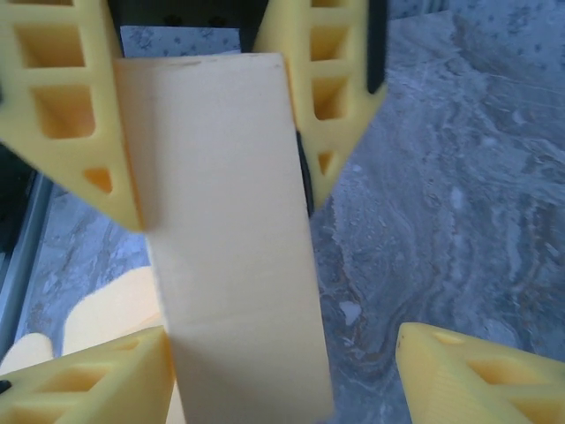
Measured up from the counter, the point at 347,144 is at 233 millimeters.
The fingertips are 197 millimeters off the counter.
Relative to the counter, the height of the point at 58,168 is 247 millimeters.
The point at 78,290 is 0 millimeters above the counter.
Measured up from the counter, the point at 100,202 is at 239 millimeters.
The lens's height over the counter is 292 millimeters.
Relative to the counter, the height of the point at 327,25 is 256 millimeters.
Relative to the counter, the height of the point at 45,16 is 269 millimeters.
